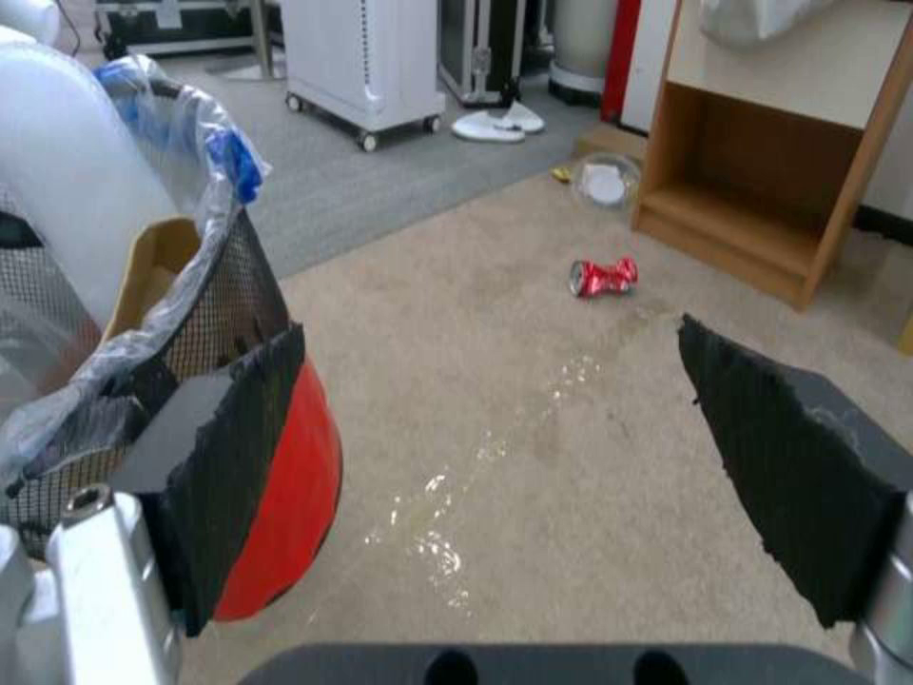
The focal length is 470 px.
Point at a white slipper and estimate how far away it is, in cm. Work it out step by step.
Pixel: (479, 127)
Edge pixels: (452, 124), (521, 129)
Size in the image = √((521 − 452)² + (129 − 124)²) = 69 px
True size ≈ 25.3 cm
Distance = focal length × true size ÷ size in the image = 470 × 25.3 ÷ 69 = 172.3 cm
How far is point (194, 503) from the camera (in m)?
0.07
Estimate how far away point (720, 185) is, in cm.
120.7
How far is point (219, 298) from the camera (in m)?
0.24
